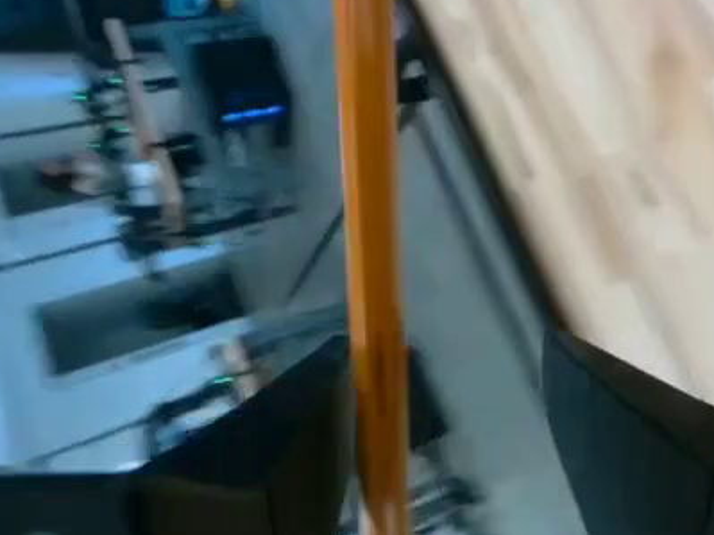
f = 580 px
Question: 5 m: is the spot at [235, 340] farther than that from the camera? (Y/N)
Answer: N.

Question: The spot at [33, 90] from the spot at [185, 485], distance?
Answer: 4.68 m.

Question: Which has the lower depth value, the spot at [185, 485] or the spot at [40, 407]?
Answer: The spot at [185, 485].

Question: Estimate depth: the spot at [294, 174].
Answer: 3.63 m.

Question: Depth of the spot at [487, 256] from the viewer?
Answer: 2.10 m.

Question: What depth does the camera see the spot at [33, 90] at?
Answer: 4.01 m.

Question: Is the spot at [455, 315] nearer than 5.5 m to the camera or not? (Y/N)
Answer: Y.

